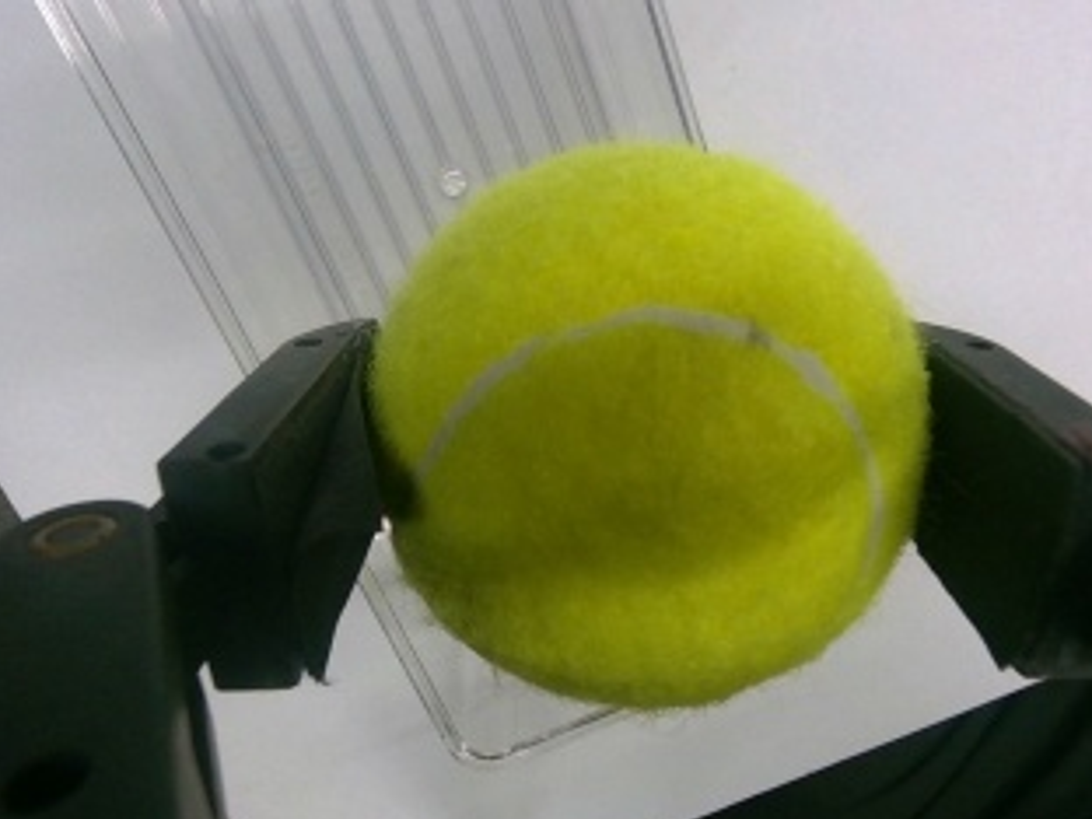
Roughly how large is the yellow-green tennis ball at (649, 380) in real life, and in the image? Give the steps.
True size ≈ 6.6 cm
Opposite edges: (649, 145), (649, 705)
Size in pixels = 705 - 145 = 560 px
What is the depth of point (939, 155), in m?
0.23
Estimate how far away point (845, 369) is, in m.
0.08
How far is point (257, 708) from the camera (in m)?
0.24
